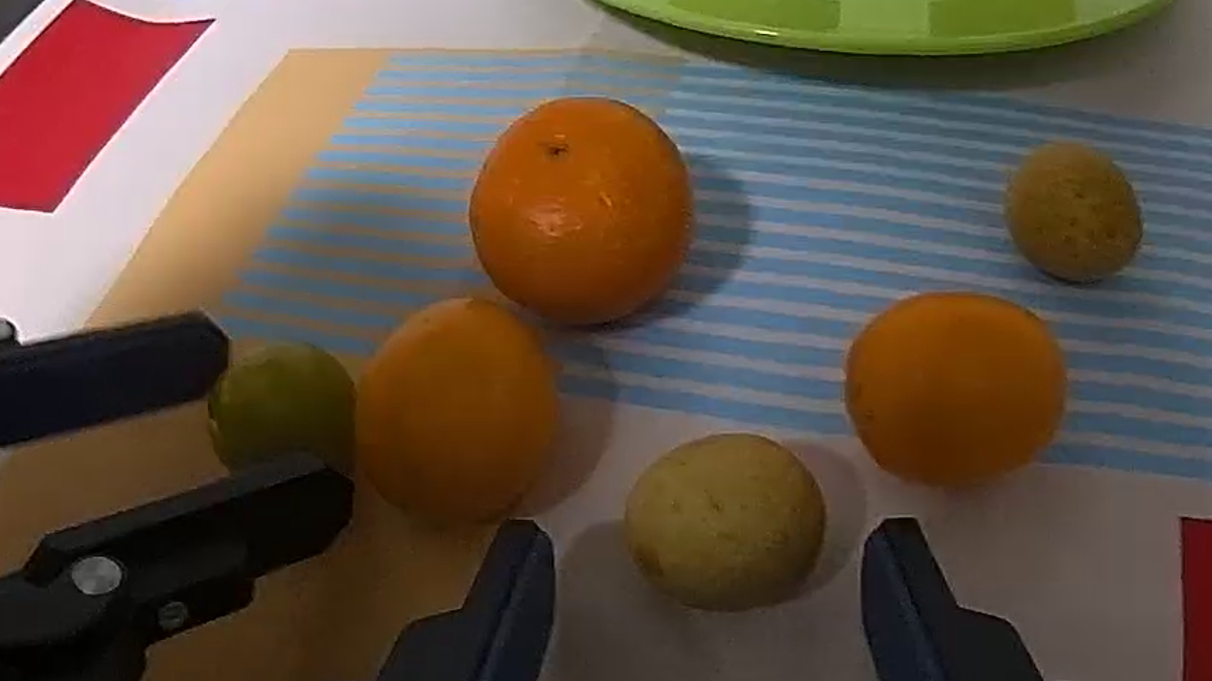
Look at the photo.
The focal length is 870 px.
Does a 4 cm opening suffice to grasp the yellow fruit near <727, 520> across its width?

Yes

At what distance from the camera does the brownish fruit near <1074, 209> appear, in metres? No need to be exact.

0.15 m

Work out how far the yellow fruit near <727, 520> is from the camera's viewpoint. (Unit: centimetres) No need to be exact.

11 cm

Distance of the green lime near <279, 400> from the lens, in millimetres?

132 mm

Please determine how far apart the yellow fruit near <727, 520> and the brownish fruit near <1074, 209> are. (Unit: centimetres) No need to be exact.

9 cm

